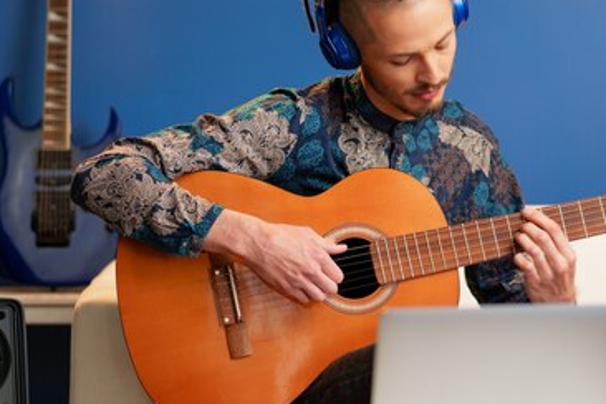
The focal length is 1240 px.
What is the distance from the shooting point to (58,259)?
9.34ft

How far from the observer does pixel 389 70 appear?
1805 millimetres

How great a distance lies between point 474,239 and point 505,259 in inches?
5.8

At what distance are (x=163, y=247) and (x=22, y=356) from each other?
527mm

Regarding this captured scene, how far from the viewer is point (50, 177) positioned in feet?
9.38

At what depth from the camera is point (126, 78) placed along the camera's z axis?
3003mm

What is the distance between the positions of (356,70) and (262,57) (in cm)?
95

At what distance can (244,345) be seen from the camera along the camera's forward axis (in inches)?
66.2

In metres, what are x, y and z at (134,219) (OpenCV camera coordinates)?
(-0.23, 0.02, 1.71)

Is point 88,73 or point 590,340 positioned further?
point 88,73

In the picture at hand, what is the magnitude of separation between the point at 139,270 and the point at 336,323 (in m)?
0.28

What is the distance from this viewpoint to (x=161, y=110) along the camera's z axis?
3.00m

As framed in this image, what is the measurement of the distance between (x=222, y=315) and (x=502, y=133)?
144 cm

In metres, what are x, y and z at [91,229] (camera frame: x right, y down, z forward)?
(-0.49, 0.06, 2.86)

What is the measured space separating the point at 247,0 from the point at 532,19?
27.1 inches

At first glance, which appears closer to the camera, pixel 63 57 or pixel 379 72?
pixel 379 72

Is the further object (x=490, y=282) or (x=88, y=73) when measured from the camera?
(x=88, y=73)

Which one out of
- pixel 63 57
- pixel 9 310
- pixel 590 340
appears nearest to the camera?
pixel 590 340

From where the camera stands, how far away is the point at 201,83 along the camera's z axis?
300 centimetres

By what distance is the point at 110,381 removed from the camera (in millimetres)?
1832

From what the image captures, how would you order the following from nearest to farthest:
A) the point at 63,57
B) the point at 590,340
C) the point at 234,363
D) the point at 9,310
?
the point at 590,340, the point at 234,363, the point at 9,310, the point at 63,57

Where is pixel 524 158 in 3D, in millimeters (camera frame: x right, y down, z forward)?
(531, -105, 2972)

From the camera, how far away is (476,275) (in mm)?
1843
